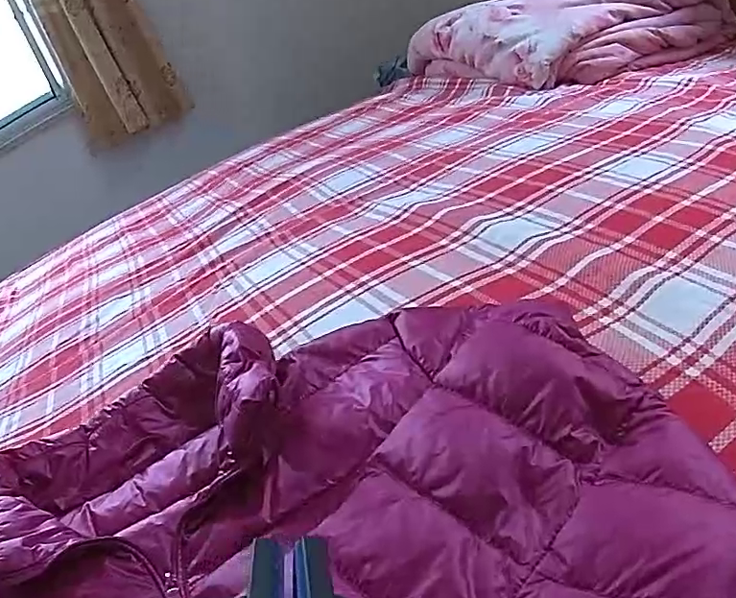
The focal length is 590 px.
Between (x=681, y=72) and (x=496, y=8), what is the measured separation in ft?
1.245

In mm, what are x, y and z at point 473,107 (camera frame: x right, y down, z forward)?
(175, -310, 912)

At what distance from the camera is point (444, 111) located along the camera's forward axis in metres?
0.952

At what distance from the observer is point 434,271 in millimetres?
451

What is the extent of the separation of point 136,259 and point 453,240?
0.520 meters

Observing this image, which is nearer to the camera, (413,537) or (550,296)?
(413,537)

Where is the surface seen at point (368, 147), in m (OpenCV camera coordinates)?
(0.006, -0.229, 0.875)

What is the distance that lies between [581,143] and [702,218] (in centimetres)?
24.1

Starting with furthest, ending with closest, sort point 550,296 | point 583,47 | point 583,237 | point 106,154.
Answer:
point 106,154 → point 583,47 → point 583,237 → point 550,296

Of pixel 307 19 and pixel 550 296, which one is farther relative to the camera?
pixel 307 19

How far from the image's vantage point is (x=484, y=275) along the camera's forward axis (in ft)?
1.390

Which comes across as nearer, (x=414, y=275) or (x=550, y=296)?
(x=550, y=296)

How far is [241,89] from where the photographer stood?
1.984m

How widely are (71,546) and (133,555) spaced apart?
0.106 ft

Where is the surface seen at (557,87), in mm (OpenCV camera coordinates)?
(305, -341, 867)

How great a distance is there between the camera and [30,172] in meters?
1.802

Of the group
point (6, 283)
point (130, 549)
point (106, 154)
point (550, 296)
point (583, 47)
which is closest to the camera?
point (130, 549)

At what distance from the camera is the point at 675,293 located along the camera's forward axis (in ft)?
1.095

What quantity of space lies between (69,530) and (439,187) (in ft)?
1.608

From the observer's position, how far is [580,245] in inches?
16.56

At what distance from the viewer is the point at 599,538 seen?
18.1 cm

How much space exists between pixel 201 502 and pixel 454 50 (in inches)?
39.94

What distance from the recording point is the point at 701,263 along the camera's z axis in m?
0.352
